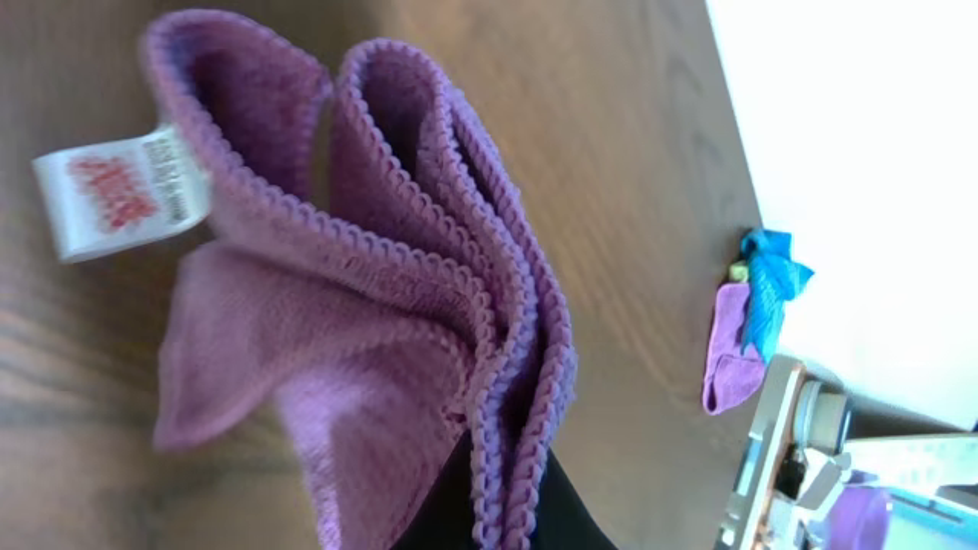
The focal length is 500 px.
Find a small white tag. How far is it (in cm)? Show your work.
Location: (124, 188)
Edges: (112, 142), (140, 244)
Apparent span = sqrt((140 - 112)^2 + (244 - 142)^2) = 106 px
Physical span ≈ 3.6 cm
Distance from the camera = focal length * physical span / apparent span = 500 * 3.6 / 106 = 17.0 cm
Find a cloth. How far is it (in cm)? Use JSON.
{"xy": [735, 364], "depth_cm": 73.1}
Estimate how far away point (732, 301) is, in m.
0.683
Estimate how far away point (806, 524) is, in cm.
133.2
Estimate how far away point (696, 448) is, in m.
0.738
